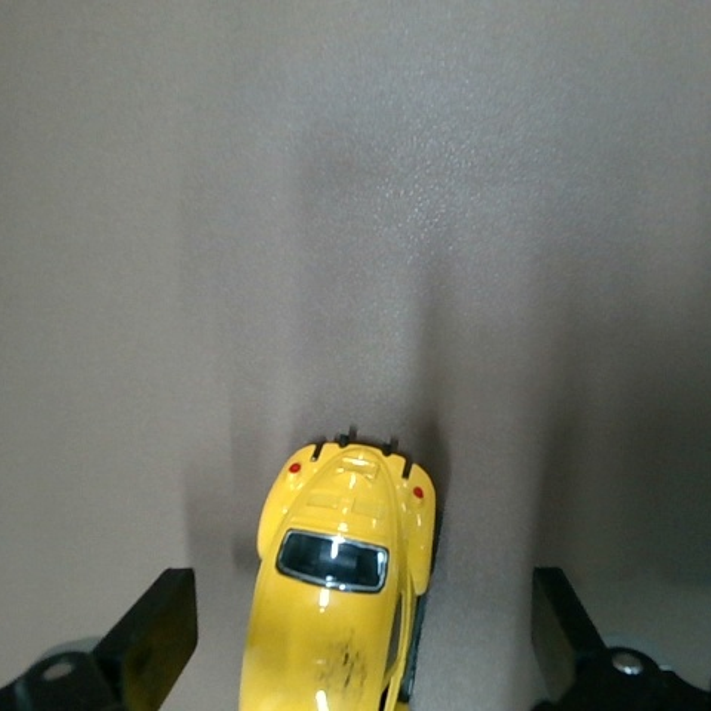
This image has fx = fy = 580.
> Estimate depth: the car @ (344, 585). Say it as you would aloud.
Five inches
